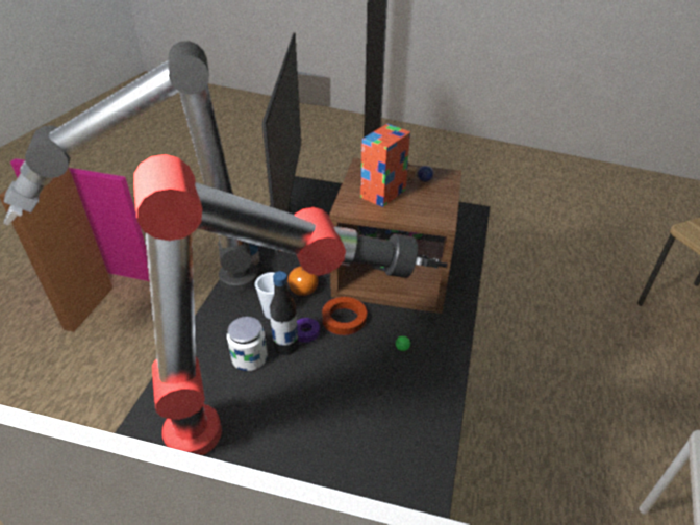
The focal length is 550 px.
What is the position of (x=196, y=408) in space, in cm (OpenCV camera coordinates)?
(-28.9, 27.6, 104.4)

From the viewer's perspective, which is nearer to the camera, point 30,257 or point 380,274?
point 380,274

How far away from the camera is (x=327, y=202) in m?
1.834

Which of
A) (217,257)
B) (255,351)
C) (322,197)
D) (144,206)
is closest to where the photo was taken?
(144,206)

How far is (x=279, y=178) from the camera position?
1.400 m

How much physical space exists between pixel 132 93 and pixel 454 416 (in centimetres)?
96.2

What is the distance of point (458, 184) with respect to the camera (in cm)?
142.2

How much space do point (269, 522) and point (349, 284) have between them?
2.933 ft

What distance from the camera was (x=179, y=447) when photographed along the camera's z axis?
3.629ft

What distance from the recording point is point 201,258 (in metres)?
2.884

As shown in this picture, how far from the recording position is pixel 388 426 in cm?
118.3

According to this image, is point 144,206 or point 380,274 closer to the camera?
point 144,206

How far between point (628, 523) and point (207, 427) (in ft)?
4.992

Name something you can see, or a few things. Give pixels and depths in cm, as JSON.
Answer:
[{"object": "jar", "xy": [247, 343], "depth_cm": 123.5}, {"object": "box", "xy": [384, 165], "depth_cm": 126.5}, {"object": "monitor", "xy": [283, 135], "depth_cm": 145.2}, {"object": "bottle", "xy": [283, 317], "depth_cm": 124.7}]

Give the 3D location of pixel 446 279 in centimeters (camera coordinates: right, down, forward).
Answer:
(24.2, 4.3, 136.6)

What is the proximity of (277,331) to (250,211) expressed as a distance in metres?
0.472

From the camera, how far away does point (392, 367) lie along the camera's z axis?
1.306m

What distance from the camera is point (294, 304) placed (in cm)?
126.0
